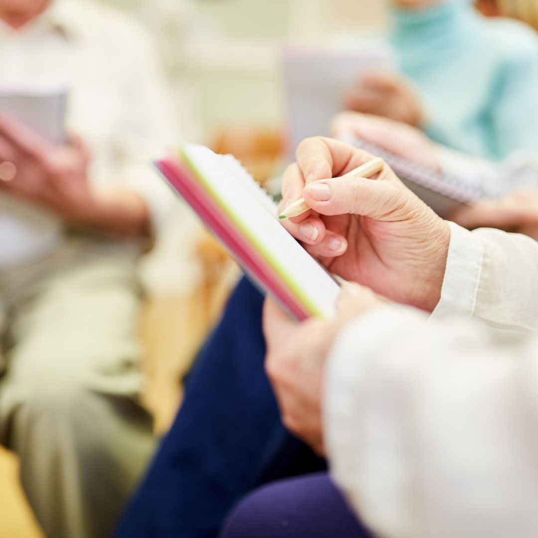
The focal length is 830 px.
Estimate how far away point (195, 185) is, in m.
0.530
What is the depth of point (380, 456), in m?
0.465
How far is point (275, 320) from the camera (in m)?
0.572
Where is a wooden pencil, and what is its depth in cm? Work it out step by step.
Pixel: (356, 173)
Edges: (278, 217), (383, 160)
Apparent size = √((383 − 278)² + (217 − 160)²) = 119 px
Real size ≈ 8.3 cm
Depth = focal length × real size / apparent size = 830 × 8.3 / 119 = 57.9 cm
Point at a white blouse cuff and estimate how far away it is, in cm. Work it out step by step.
Pixel: (461, 275)
Edges: (453, 315), (468, 229)
Apparent size = √((468 − 453)² + (315 − 229)²) = 87 px
Real size ≈ 6.0 cm
Depth = focal length × real size / apparent size = 830 × 6.0 / 87 = 57.2 cm
